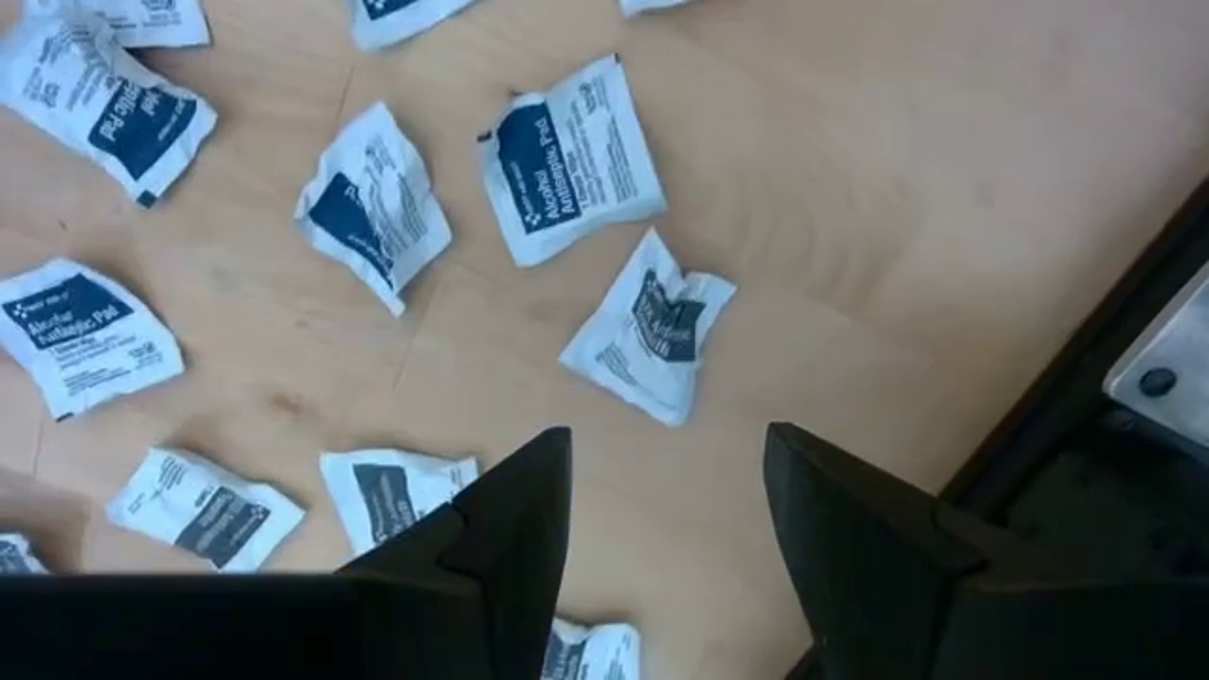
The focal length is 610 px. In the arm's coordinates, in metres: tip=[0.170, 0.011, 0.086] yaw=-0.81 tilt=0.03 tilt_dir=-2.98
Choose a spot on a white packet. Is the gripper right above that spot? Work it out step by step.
White packet: at (563, 153)
Going straight down, the gripper lands at: (645, 297)
Gap right in the image ≈ -0.025 m
Gap up in the image ≈ 0.043 m
Image right, in the arm's axes = (cos(yaw), sin(yaw)) = (cos(-0.81), sin(-0.81)) = (0.689, -0.724)
Image up, in the arm's axes = (-sin(yaw), cos(yaw)) = (0.724, 0.689)
Move = gap right * image right + gap up * image up = -0.025 * (0.689, -0.724) + 0.043 * (0.724, 0.689) = (0.014, 0.048) m
New position = tip + move = (0.170, 0.011) + (0.014, 0.048) = (0.184, 0.059) m
Length of the move = sqrt(0.014^2 + 0.048^2) = 0.050 m
Lined up (within 0.02 m)? 0.050 >= 0.02, so no
